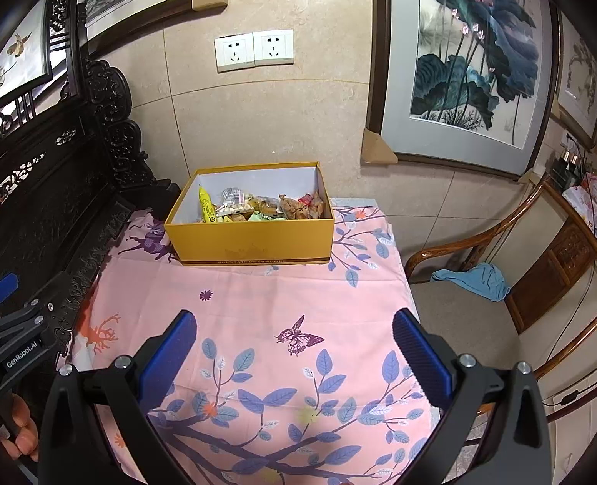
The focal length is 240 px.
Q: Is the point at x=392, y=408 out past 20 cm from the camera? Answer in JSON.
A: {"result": true}
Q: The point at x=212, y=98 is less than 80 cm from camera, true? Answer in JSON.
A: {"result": true}
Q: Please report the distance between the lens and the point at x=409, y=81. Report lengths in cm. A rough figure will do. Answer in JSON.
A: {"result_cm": 40}
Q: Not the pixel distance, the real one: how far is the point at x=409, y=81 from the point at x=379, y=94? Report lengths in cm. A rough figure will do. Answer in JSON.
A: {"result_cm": 8}
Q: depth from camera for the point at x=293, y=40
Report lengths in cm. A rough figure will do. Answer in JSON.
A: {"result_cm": 37}
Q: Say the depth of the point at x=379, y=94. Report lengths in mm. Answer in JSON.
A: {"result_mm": 426}
